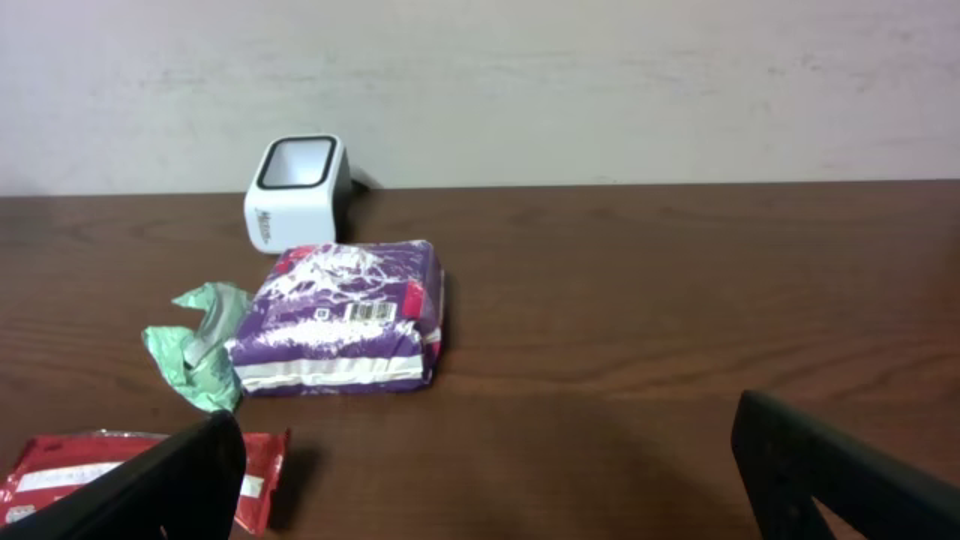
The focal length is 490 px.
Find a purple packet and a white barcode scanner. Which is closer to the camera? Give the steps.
Purple packet: at (338, 332), depth ≈ 30.2 cm
White barcode scanner: at (297, 194), depth ≈ 47.0 cm
Comparison: 30.2 < 47.0
Closer to the camera: purple packet
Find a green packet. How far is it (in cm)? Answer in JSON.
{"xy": [188, 351], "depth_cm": 30.5}
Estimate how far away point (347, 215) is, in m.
0.566
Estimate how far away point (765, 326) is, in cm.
36.8
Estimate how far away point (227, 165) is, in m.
0.624
